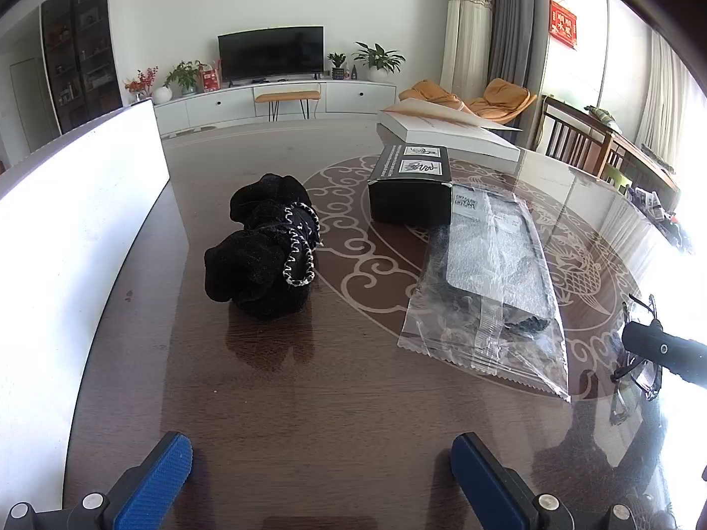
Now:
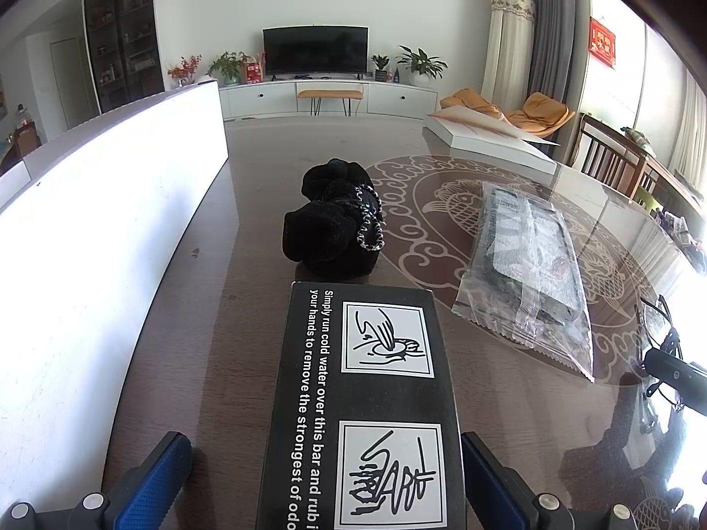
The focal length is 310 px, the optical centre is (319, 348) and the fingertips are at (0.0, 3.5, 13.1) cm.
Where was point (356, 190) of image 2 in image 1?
[286, 211]
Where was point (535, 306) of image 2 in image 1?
[497, 324]
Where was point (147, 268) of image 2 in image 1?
[78, 321]
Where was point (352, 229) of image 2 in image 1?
[279, 261]
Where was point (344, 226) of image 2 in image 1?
[267, 261]
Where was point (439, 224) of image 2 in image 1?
[389, 234]
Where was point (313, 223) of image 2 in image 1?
[229, 262]
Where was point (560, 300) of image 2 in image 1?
[527, 309]
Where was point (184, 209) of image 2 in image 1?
[117, 247]
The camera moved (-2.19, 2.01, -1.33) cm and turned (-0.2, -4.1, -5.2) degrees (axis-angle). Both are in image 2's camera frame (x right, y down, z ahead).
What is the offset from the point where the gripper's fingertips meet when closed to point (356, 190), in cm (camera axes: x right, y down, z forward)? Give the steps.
Same point in image 1: (286, 211)
Lens distortion: too large to triangulate
Estimated depth ≈ 16.5 cm
Right of the camera ≈ 2.2 cm
Down from the camera ≈ -9.3 cm
From the fingertips = (right, down, depth) - fingertips = (2.2, -9.3, 16.5) - (0.0, 3.5, 13.1) = (2.2, -12.8, 3.4) cm
Between the fingers? no
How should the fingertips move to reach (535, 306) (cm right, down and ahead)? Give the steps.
Same point in image 1: (497, 324)
Lens distortion: too large to triangulate
Estimated depth ≈ 15.1 cm
Right of the camera ≈ 12.9 cm
Down from the camera ≈ -2.5 cm
From the fingertips = (right, down, depth) - fingertips = (12.9, -2.5, 15.1) - (0.0, 3.5, 13.1) = (12.9, -6.0, 2.0) cm
Between the fingers? no
